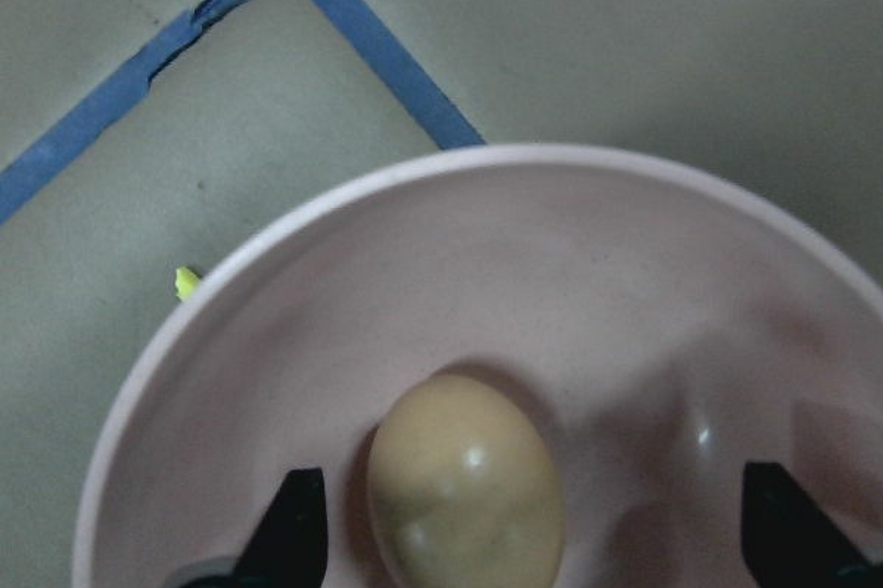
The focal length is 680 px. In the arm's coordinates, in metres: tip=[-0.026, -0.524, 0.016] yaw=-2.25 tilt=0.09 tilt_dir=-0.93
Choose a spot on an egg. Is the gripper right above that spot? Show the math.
Egg: at (465, 487)
Spot straight below the gripper: (528, 484)
Error right in the image ≈ -0.015 m
Error up in the image ≈ 0.006 m
Image right, in the arm's axes = (cos(yaw), sin(yaw)) = (cos(-2.25), sin(-2.25)) = (-0.628, -0.778)
Image up, in the arm's axes = (-sin(yaw), cos(yaw)) = (0.778, -0.628)
Move = error right · image right + error up · image up = -0.015 · (-0.628, -0.778) + 0.006 · (0.778, -0.628) = (0.014, 0.008) m
Goal = tip + move = (-0.026, -0.524) + (0.014, 0.008) = (-0.012, -0.516) m
Distance to move = √(0.014² + 0.008²) = 0.016 m
Lined up (within 0.02 m)? 0.016 < 0.02, so yes
